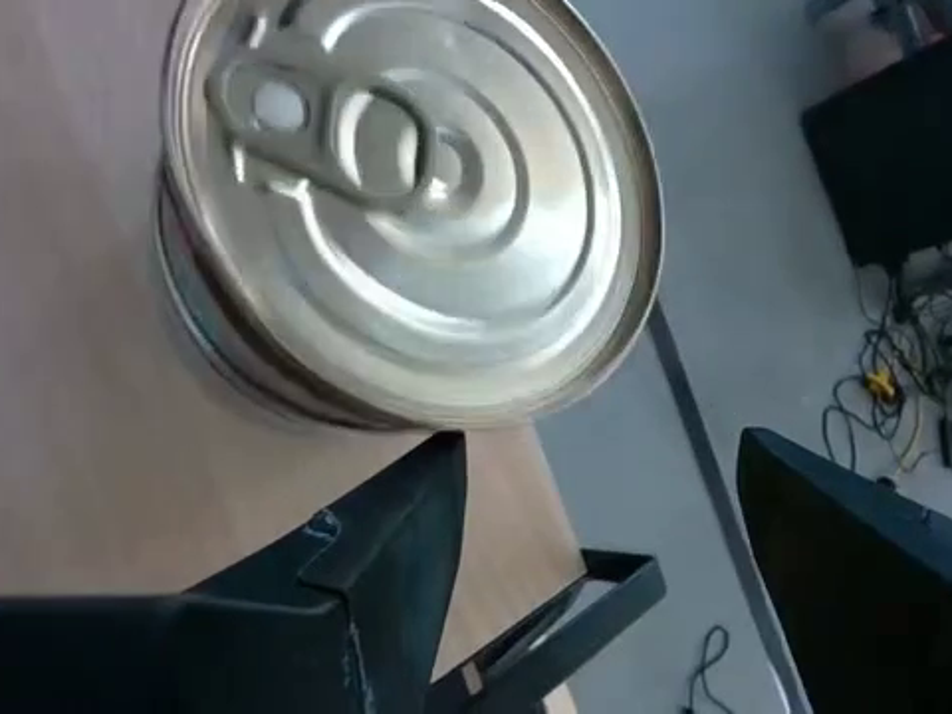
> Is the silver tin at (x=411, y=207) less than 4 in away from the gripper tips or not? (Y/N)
Y
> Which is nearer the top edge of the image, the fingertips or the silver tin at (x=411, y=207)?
the silver tin at (x=411, y=207)
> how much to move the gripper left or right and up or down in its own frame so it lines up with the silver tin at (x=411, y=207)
left: 1.4 in, up: 1.6 in
